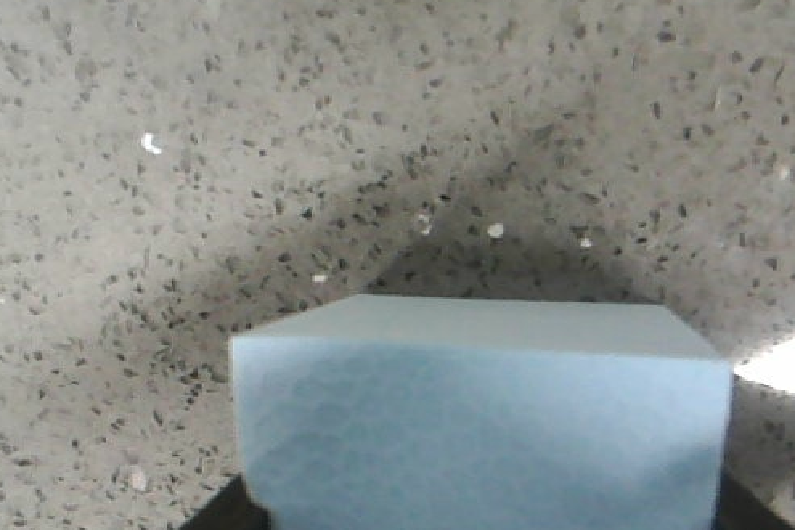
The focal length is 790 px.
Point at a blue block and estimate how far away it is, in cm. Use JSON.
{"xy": [485, 474], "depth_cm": 9.4}
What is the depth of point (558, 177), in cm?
14.8
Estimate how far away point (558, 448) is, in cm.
9.2
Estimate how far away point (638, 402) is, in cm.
9.1
